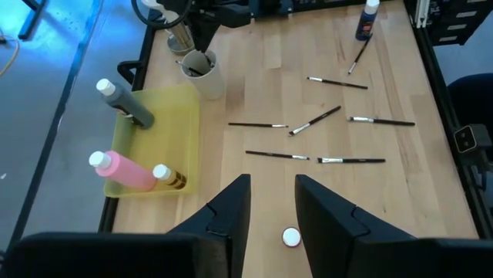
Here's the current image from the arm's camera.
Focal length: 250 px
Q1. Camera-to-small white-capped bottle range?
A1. 38.9 cm

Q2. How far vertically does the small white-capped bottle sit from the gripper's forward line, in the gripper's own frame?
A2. 21.8 cm down

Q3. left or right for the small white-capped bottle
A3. right

